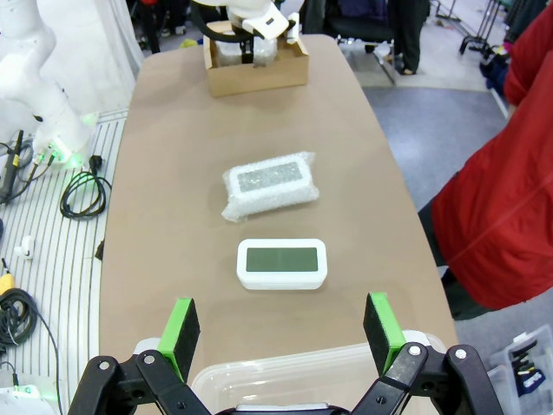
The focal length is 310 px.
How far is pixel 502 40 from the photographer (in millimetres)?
2741

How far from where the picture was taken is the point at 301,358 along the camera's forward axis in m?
0.351

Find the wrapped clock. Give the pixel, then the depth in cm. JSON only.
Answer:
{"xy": [268, 185], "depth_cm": 53.5}

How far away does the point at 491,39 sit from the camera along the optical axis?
2.703 m

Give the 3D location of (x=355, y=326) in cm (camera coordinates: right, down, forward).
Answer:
(12.4, 18.6, 46.1)

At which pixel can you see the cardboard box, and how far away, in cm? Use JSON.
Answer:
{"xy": [257, 74], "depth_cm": 70.5}

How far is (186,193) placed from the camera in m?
0.594

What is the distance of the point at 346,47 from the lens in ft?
8.155

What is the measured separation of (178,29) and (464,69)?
8.889ft

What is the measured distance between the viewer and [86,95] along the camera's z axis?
5.733 feet

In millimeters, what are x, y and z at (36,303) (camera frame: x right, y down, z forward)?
(-600, 235, 598)

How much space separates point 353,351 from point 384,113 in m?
1.969

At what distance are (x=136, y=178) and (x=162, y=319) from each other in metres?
0.302

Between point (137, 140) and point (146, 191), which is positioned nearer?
point (146, 191)

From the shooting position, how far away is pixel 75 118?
2.608 feet

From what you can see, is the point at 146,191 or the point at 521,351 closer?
the point at 146,191

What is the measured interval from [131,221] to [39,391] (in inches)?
18.43

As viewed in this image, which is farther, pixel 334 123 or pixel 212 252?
pixel 334 123

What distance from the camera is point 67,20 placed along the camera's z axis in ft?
4.129
